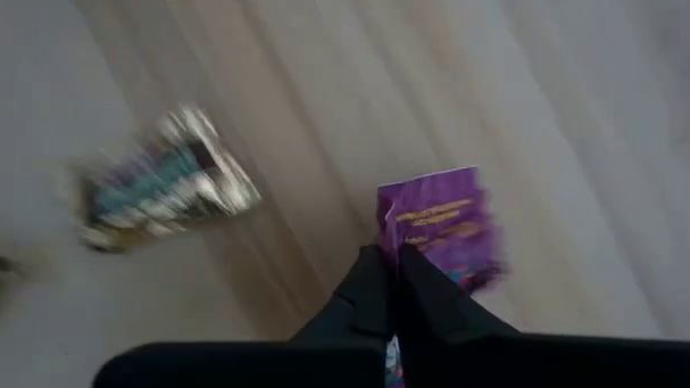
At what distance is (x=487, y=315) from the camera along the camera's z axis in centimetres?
6.4

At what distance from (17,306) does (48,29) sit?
0.089 m

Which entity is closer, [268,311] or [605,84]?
[268,311]

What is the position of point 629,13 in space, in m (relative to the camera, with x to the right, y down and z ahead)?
(0.125, -0.080, 0.163)

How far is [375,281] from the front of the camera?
0.262 ft

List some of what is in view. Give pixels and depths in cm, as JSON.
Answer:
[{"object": "purple packet", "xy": [442, 223], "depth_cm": 12.3}]

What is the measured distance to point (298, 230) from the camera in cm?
13.1

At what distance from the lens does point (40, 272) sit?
0.116 metres

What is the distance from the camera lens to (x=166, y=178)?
11.3cm

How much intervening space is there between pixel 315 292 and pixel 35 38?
0.124 meters

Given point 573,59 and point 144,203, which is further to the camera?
point 573,59

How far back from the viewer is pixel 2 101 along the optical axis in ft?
0.383

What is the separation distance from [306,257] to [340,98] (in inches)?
2.32

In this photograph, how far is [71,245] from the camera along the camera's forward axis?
4.64 inches

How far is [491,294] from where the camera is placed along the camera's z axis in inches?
5.64

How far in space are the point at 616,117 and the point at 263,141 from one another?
0.149 m

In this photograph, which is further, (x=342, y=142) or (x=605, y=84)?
(x=605, y=84)

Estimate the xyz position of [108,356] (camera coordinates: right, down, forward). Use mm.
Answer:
(-76, 52, 118)
